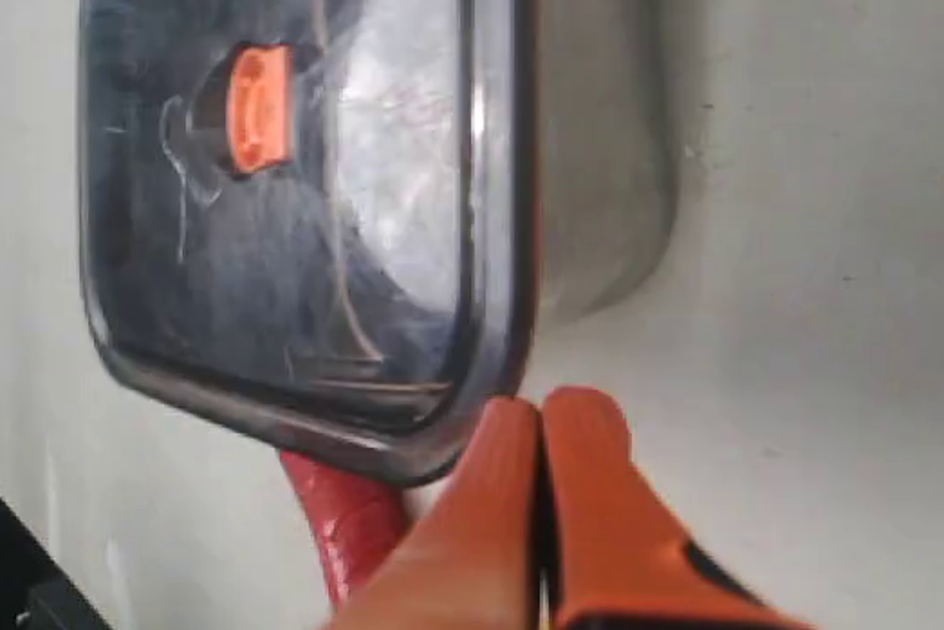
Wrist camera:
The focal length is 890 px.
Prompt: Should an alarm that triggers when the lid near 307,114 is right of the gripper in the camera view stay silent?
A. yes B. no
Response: A.

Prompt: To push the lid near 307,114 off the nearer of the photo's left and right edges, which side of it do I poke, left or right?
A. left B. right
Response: B.

